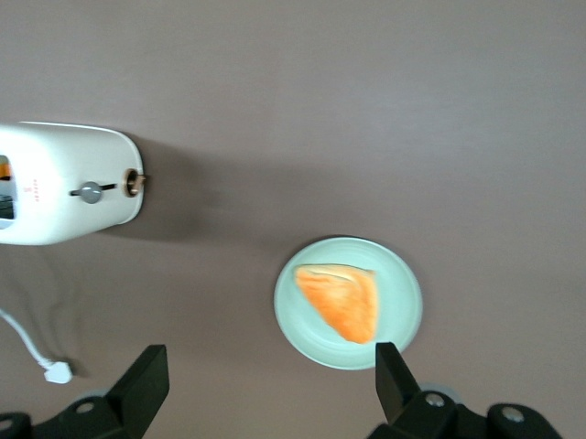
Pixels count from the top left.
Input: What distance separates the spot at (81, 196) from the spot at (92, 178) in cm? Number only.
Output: 3.2
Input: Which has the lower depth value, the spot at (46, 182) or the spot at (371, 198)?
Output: spot at (46, 182)
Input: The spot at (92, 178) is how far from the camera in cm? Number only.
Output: 40.6
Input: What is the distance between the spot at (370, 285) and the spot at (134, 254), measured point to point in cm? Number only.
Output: 35.9
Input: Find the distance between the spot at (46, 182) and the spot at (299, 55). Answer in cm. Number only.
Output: 32.8
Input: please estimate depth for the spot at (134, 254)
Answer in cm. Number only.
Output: 54.3
